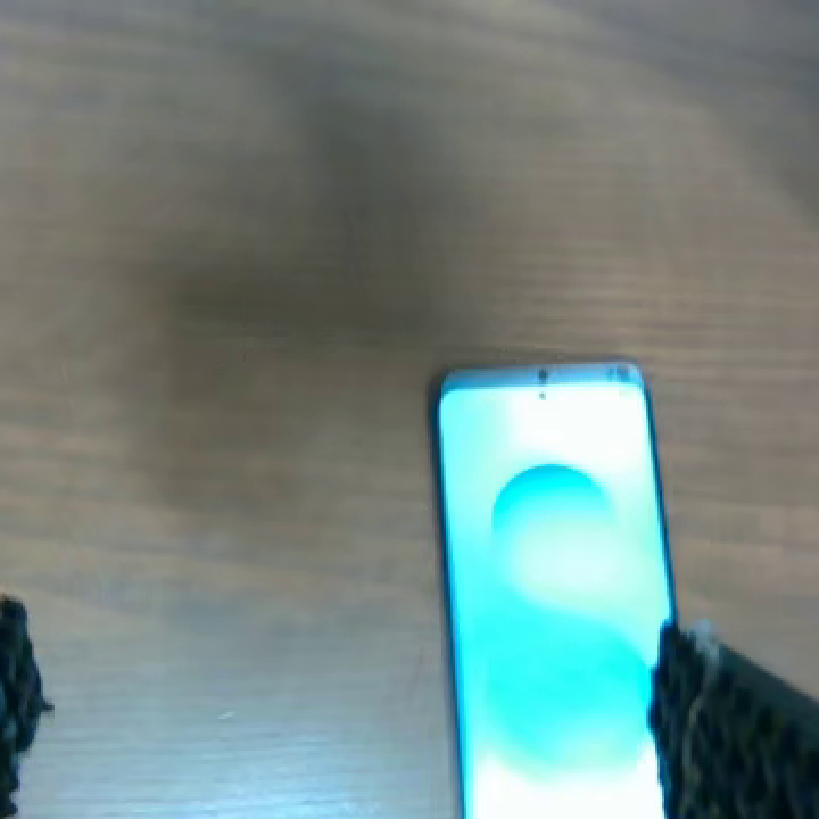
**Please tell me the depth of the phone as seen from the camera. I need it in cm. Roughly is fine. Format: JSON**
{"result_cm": 22}

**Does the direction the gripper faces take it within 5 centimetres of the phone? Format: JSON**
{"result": false}

